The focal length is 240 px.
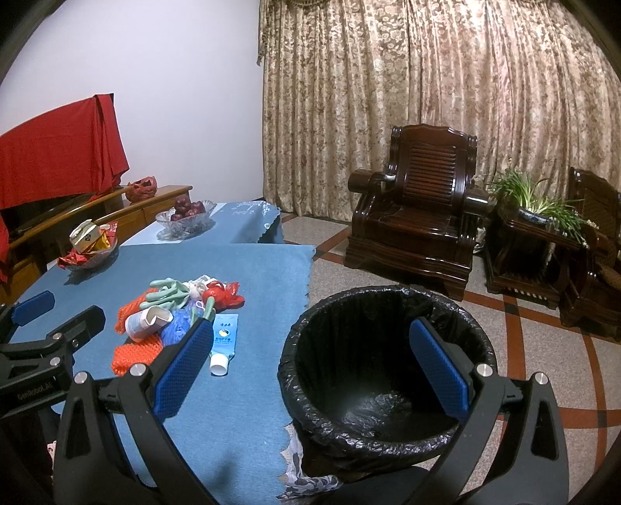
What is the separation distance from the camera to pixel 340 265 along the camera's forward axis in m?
1.602

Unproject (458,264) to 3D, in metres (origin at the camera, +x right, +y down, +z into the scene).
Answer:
(0.797, 0.053, 1.122)

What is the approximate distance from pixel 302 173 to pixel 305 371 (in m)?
2.329

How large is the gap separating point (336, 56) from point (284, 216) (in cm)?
182.5

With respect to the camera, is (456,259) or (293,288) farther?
(456,259)

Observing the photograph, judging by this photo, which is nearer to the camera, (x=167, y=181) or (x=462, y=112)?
(x=462, y=112)

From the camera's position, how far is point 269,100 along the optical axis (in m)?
2.287

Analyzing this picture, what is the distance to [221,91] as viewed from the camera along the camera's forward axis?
185.5cm

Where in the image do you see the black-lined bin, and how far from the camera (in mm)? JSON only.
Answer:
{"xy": [388, 373], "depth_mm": 481}

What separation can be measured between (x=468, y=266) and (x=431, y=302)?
0.925 meters

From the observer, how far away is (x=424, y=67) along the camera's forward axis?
1311 mm

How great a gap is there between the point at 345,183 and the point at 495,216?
1.422 meters

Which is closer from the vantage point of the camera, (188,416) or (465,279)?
(188,416)

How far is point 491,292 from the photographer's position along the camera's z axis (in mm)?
1193

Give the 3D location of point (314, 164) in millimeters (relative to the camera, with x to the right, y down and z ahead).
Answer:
(23, -922, 2321)

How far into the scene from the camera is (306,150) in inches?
90.40

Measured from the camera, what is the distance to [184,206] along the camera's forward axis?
0.820 meters

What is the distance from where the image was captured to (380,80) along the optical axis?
1.595 metres
